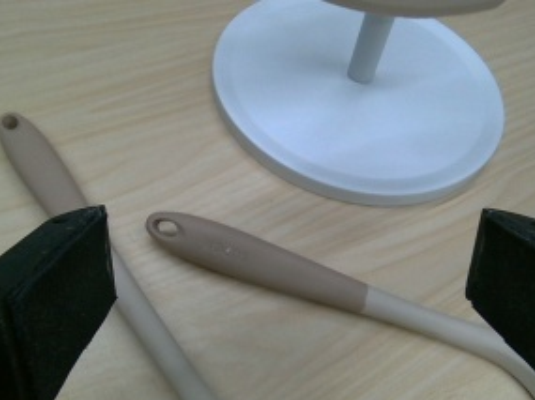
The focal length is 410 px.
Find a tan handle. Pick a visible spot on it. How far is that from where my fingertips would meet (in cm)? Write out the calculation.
Where the fingertips would meet: at (299, 249), depth ≈ 11.2 cm
Tan handle: at (203, 241), depth ≈ 20.4 cm
Ahead = object depth - fingertip depth = 20.4 - 11.2 = 9.2 cm
Right of the fingertips ≈ -3.9 cm
Down from the fingertips ≈ 0.2 cm
Distance = sqrt(ahead^2 + right^2 + down^2) = sqrt(9.2^2 + (-3.9)^2 + 0.2^2) = 10.0 cm
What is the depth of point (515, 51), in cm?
34.9
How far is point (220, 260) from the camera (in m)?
0.204
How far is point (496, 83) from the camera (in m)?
0.305
